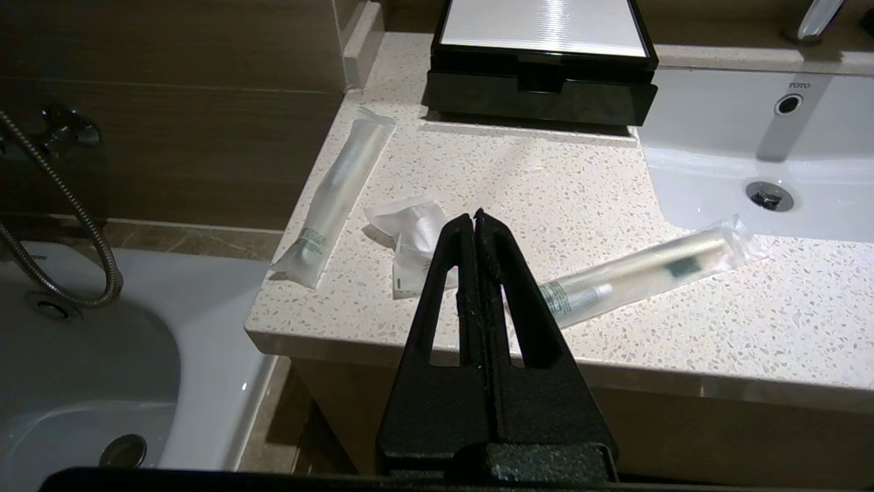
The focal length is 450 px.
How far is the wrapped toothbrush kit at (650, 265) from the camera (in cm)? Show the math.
Actual size ≈ 3.6 cm
Opposite edges: (645, 249), (660, 293)
Size in the image = √((660 − 645)² + (293 − 249)²) = 46 px
Depth = focal length × actual size ÷ size in the image = 450 × 3.6 ÷ 46 = 35.2 cm
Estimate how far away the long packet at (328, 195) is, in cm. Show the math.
Actual size ≈ 3.3 cm
Opposite edges: (316, 189), (352, 207)
Size in the image = √((352 − 316)² + (207 − 189)²) = 40 px
Depth = focal length × actual size ÷ size in the image = 450 × 3.3 ÷ 40 = 37.1 cm
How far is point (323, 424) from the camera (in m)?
0.549
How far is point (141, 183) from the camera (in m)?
0.658
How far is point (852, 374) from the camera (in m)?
0.282
